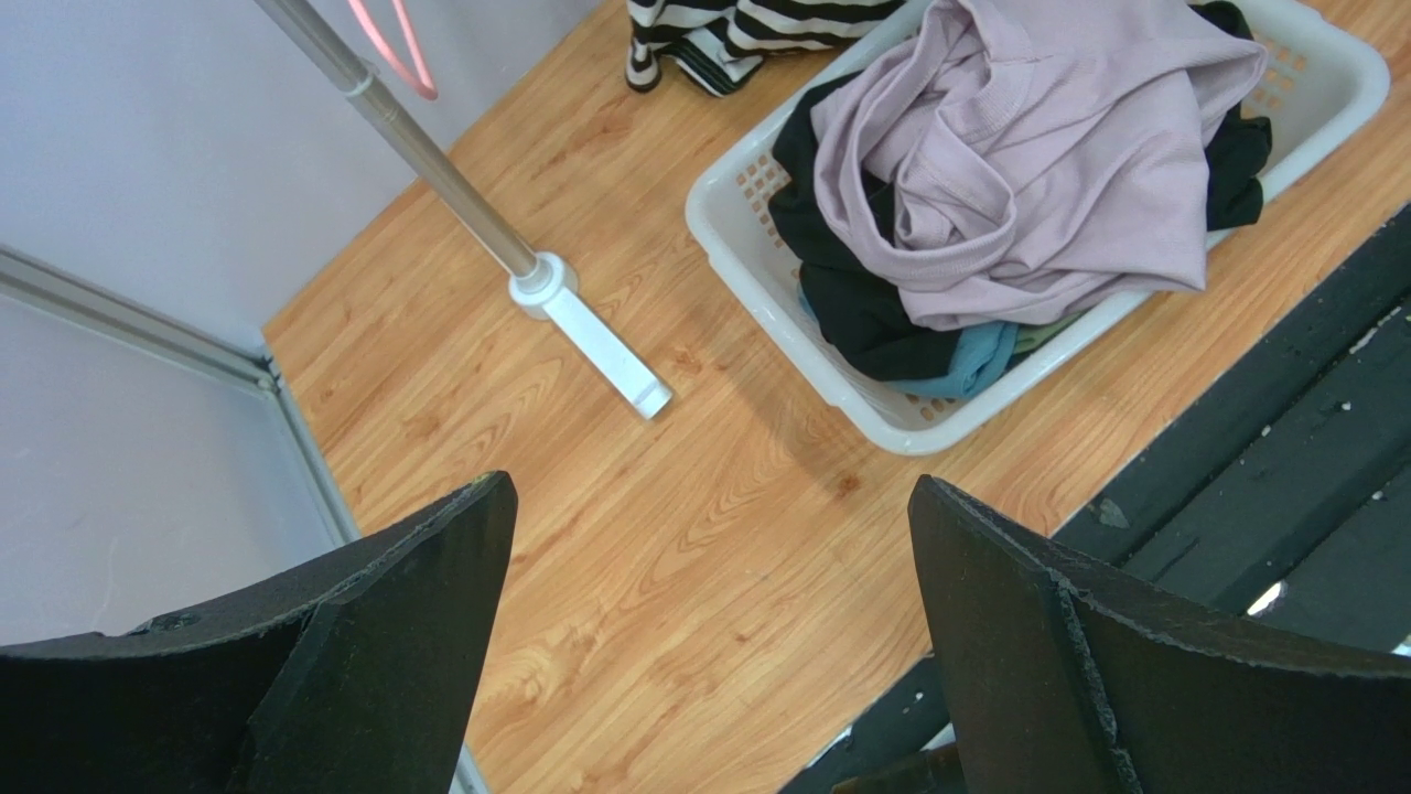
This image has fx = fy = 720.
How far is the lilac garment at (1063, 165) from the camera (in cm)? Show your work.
Real span ≈ 21.1 cm
Edges: (815, 165), (1206, 165)
Span in the image = 1206 − 815 = 391 px
Depth = focal length × real span ÷ span in the image = 720 × 21.1 ÷ 391 = 38.9 cm
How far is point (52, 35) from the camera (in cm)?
54.4
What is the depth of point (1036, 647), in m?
0.090
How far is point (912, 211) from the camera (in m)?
0.409
